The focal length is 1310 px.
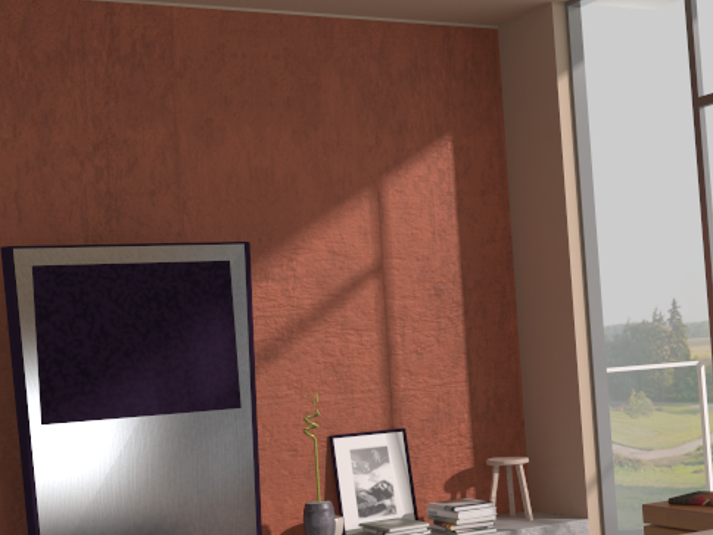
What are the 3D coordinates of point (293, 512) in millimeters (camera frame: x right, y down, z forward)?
(-331, 1304, 7005)

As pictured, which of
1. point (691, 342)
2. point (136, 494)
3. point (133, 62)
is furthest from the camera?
point (691, 342)

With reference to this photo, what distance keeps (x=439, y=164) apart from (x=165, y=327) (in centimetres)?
206

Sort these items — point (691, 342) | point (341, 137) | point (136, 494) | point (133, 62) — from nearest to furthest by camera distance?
1. point (136, 494)
2. point (133, 62)
3. point (341, 137)
4. point (691, 342)

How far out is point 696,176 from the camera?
77.2ft

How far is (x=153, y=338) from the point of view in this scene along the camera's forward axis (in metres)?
6.32

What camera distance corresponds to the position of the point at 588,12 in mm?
24113

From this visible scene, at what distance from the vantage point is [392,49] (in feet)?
24.6

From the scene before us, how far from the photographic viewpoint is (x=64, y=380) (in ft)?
20.0

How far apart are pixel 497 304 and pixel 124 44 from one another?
2.59m

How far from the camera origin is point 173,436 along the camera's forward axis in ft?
20.6

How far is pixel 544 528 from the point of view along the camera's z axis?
700 centimetres

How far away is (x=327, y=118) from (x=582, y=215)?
4.99 feet

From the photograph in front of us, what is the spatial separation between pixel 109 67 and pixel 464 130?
2112 millimetres

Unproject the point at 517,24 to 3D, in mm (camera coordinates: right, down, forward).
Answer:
(947, -1427, 7619)

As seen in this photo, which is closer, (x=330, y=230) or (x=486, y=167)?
(x=330, y=230)

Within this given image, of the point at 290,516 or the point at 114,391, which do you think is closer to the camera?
the point at 114,391

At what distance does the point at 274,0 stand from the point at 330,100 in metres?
0.65

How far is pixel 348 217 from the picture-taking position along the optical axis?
23.9ft

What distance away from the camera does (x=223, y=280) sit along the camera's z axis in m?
6.51

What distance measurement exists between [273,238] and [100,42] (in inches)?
53.3

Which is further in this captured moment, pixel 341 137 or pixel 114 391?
pixel 341 137

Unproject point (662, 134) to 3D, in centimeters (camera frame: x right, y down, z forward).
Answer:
(561, -243, 2369)
